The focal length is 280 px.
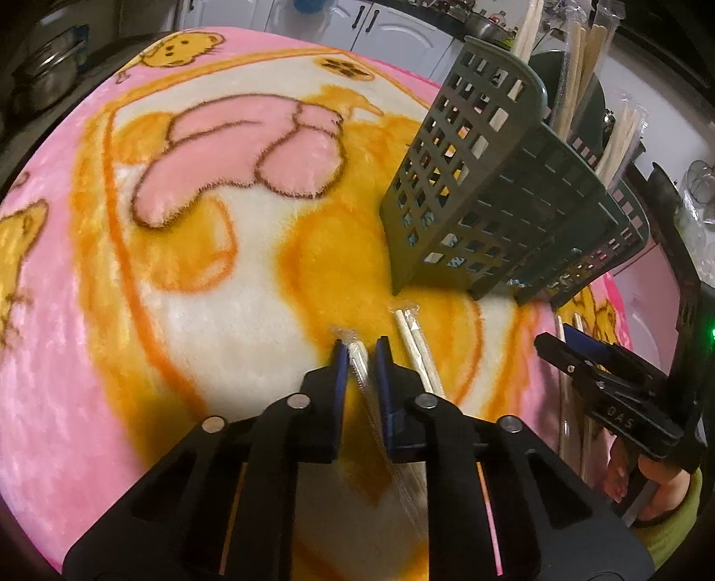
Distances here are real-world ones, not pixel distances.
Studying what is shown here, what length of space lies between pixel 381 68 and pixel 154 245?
450 mm

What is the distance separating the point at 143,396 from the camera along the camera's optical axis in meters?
0.078

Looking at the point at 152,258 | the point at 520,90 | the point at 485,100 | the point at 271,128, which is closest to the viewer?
the point at 520,90

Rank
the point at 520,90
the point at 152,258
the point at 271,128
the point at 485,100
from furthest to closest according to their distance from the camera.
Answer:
the point at 271,128
the point at 152,258
the point at 485,100
the point at 520,90

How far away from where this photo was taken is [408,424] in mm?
70

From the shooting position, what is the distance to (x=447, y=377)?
0.132 m

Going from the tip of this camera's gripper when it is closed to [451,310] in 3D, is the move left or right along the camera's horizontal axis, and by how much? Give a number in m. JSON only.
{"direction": "right", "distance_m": 0.054}

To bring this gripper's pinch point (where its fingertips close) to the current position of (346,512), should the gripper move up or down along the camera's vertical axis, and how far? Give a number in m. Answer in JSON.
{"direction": "down", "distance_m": 0.059}

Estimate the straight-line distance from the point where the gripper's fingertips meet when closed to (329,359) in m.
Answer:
0.019

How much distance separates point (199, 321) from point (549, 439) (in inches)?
8.85

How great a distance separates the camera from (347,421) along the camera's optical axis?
106 mm

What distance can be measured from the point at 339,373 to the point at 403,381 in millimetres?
22

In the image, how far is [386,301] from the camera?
140mm

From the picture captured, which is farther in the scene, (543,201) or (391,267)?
(391,267)

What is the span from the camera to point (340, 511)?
0.085 m

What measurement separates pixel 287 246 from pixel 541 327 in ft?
0.638

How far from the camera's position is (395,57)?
95.1 centimetres

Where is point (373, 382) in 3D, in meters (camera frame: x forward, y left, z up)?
(0.115, -0.007, -0.042)

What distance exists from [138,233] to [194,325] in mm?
62

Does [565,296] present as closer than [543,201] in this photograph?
No

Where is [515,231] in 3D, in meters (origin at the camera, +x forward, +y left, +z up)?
(0.113, -0.074, 0.025)

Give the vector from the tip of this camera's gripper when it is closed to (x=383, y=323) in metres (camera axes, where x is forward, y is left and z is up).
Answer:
(0.003, -0.013, 0.016)

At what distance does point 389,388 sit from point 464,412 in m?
0.069

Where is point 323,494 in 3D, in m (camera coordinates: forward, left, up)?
(0.087, 0.014, -0.084)

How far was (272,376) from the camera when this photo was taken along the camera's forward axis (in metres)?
0.104

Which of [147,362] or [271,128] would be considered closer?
[147,362]

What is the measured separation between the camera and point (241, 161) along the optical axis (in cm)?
15.1
